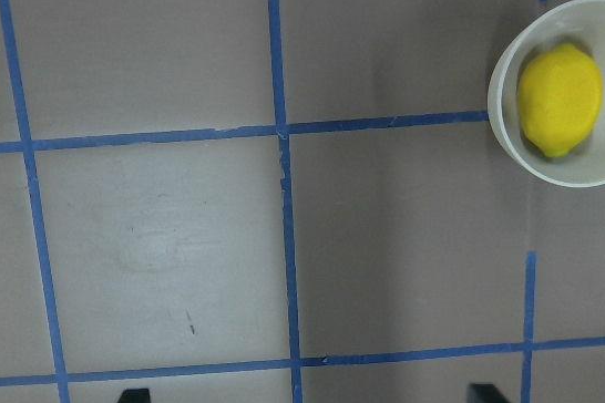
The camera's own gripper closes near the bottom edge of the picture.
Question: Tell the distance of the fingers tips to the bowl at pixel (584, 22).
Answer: Roughly 436 mm.

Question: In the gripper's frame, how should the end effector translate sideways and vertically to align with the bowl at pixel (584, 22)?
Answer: 256 mm right, 186 mm up.

